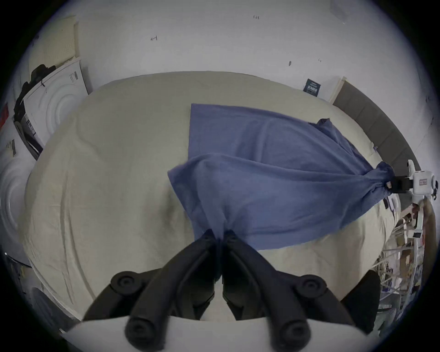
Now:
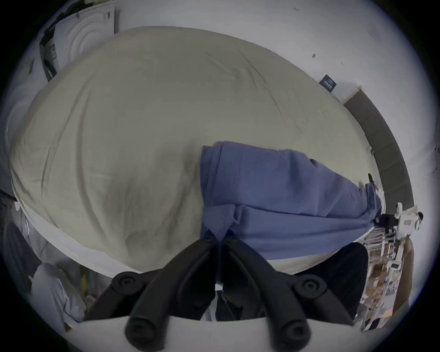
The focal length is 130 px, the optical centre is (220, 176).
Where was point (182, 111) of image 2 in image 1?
[154, 257]
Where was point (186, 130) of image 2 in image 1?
hidden
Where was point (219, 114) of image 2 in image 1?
hidden
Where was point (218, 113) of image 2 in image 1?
hidden
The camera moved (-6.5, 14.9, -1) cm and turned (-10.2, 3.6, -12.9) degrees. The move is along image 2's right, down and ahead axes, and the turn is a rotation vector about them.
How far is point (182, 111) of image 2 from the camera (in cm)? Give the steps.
Same point in image 1: (154, 257)
Lens distortion: too large to triangulate
Estimated depth ≈ 15.8 cm
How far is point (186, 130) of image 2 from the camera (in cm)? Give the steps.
Same point in image 1: hidden, so can't triangulate
Estimated depth ≈ 15.0 cm
